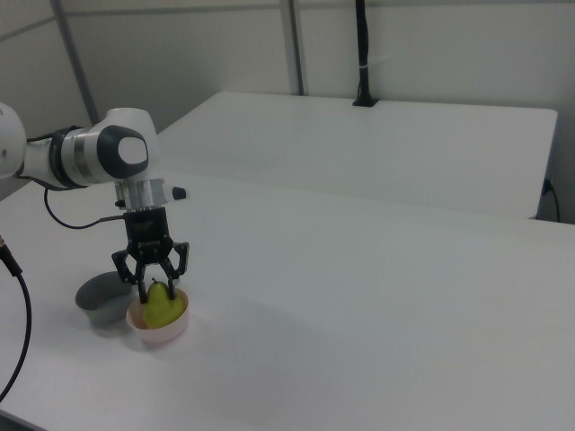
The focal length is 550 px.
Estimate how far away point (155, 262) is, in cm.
101.1
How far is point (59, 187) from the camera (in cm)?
93.7
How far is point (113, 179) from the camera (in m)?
0.900
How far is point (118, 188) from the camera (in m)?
0.975
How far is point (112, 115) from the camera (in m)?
0.941
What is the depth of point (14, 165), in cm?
70.5
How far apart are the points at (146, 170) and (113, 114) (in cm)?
11.0
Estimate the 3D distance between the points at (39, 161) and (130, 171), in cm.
14.3
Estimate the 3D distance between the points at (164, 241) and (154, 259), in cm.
4.1
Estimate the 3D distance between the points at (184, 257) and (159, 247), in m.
0.049
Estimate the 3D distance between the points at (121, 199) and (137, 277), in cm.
15.0
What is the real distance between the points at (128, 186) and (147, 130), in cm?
10.6
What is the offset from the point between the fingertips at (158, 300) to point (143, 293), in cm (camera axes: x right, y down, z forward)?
-2.7, -1.5, -0.8
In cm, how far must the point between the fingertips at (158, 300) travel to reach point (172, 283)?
4.5
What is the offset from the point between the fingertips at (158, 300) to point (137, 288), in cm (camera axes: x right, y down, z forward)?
-3.8, -2.3, -1.0
